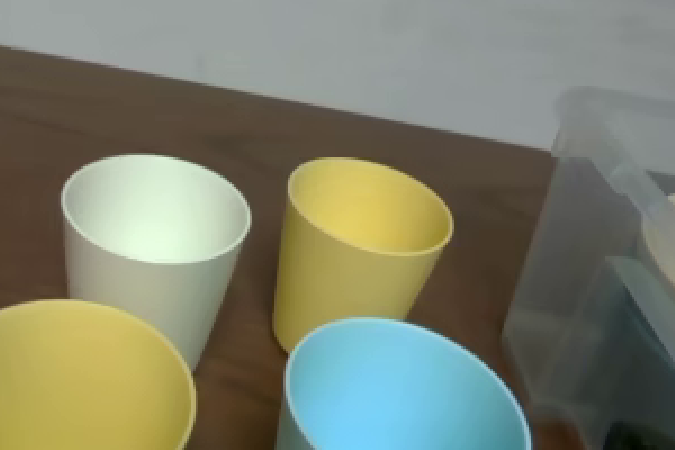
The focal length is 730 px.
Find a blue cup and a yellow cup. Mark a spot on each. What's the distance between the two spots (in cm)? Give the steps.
Blue cup: at (403, 439), depth ≈ 27.1 cm
Yellow cup: at (370, 221), depth ≈ 35.8 cm
Offset across the image ≈ 7.9 cm
Depth offset = 35.8 − 27.1 = 8.7 cm
Straight-line distance = √(offset across the image² + depth offset²) = √(7.9² + 8.7²) = 11.8 cm
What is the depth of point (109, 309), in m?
0.239
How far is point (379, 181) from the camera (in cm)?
35.2
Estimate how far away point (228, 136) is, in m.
0.541
